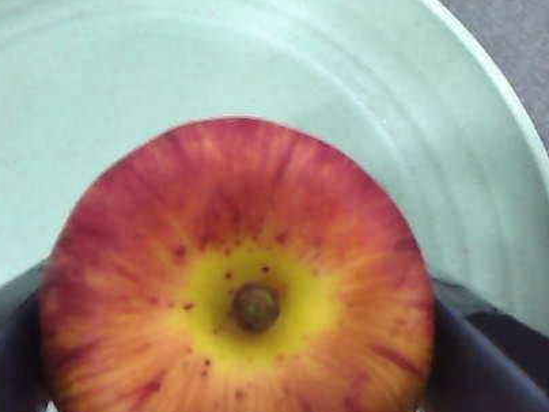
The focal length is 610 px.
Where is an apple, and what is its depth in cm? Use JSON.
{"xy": [237, 278], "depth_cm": 9.4}
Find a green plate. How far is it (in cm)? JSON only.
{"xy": [55, 27], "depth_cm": 18.0}
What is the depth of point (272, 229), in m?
0.096
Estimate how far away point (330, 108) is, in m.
0.175
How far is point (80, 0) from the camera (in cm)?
18.3
